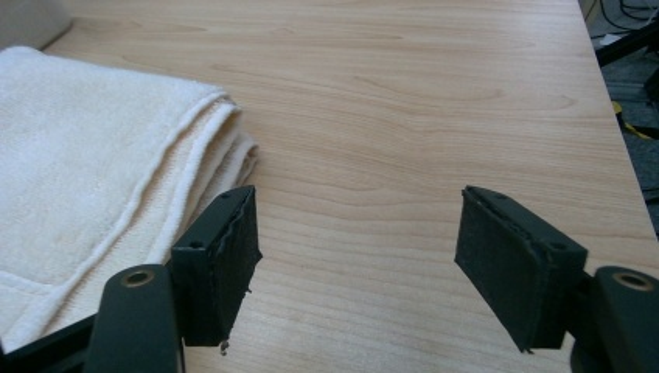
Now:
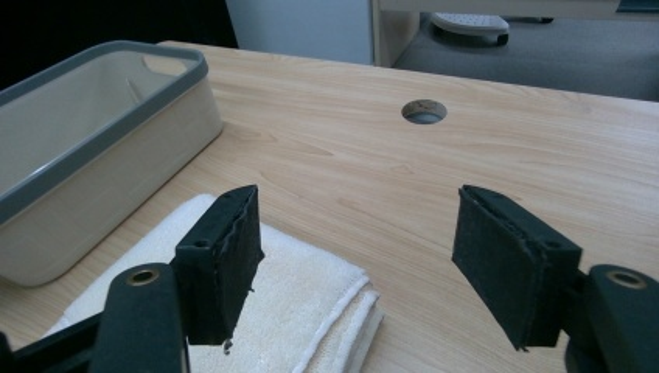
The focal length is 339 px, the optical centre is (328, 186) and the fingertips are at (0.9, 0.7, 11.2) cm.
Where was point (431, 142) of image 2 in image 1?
[312, 5]
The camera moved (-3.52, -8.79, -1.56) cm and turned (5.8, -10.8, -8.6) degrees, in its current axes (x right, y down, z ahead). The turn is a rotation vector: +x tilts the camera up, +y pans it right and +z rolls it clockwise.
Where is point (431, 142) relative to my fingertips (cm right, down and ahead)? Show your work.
In image 1: (312, 5)
Lens distortion: small
Corrected for the turn = (312, 5) rotated by (-5.8, 10.8, 8.6) degrees = (399, 49)
Disparity in y = 49 − 142 = -93 px
Pixels from centre = 49 − 186 = -137 px
Depth = (focal length × move down − pixels from centre × move ahead) ÷ disparity = (339 × (-8.79) − (-137) × (-1.56)) ÷ (-93) = (-2979.81 − 213.72) ÷ (-93) = -3193.53 ÷ (-93) = 34.3 cm
Right of the camera = (x − centre x) × depth ÷ focal length = (431 − 328) × 34.3 ÷ 339 = 10.4 cm
Down from the camera = (y − centre y) × depth ÷ focal length = (142 − 186) × 34.3 ÷ 339 = -4.5 cm
Offset = (right, down, depth) − fingertips = (10.4, -4.5, 34.3) − (0.9, 0.7, 11.2) = (9.5, -5.2, 23.1) cm
Would the fingertips close on that exact spot? no
